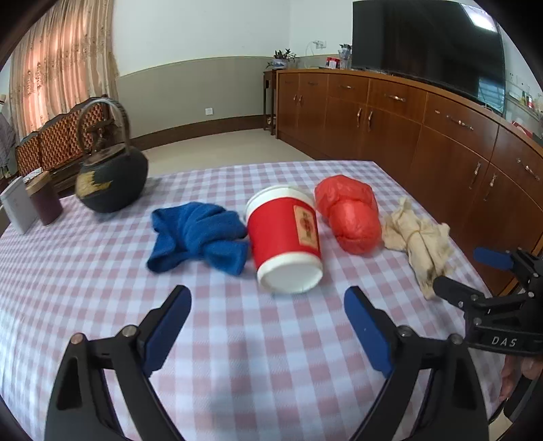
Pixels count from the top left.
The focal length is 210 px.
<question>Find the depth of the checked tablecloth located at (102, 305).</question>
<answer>Around 15.6 centimeters</answer>
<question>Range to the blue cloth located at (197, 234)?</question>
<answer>Around 18.5 centimeters</answer>
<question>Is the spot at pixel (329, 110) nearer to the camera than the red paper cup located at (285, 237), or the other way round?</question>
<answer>The red paper cup located at (285, 237)</answer>
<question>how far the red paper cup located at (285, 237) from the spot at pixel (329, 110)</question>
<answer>Around 142.8 centimeters</answer>
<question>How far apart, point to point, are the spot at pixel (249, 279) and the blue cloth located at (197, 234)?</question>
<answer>Around 6.4 centimeters</answer>
